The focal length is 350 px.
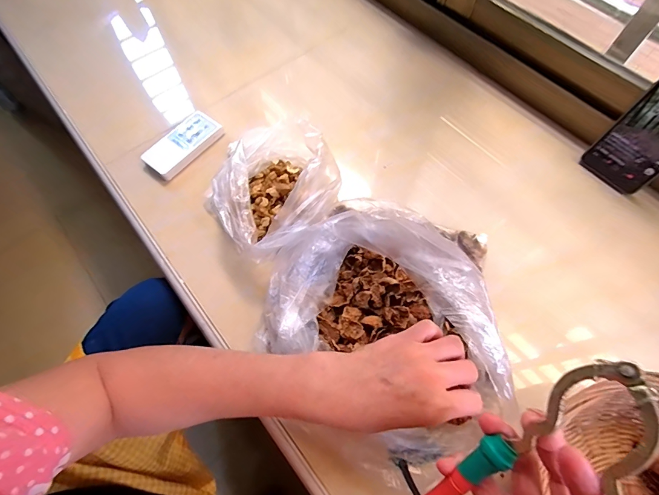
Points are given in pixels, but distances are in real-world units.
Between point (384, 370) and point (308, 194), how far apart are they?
19.3cm

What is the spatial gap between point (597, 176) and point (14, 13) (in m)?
1.20

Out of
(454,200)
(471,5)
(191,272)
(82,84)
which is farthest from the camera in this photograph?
(82,84)

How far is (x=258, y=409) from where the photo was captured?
0.28 metres

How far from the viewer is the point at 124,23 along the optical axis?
4.573 feet

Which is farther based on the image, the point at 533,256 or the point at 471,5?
the point at 471,5

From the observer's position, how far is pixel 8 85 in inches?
36.51

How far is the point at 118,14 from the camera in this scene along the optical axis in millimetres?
1327

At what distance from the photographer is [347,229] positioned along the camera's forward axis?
0.32m

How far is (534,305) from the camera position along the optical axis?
0.38 meters

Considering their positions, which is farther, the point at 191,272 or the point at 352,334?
the point at 191,272

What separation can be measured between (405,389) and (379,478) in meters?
0.10

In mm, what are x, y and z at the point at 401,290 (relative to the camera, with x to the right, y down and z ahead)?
(75, 45, 363)

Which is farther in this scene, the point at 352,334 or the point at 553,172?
the point at 553,172

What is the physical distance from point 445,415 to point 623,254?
32.3 centimetres

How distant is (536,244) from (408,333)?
23.5cm

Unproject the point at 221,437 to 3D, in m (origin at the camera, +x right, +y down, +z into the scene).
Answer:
(-0.232, 0.407, 0.750)

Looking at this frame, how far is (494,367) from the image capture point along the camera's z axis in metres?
0.28

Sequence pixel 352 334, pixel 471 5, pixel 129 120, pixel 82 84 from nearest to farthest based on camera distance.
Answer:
pixel 352 334 → pixel 471 5 → pixel 82 84 → pixel 129 120

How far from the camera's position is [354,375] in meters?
0.27

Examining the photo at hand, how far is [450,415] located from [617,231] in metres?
0.34

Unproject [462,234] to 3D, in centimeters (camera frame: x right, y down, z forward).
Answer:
(15.4, -1.5, 40.3)

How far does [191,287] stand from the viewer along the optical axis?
40.2 centimetres
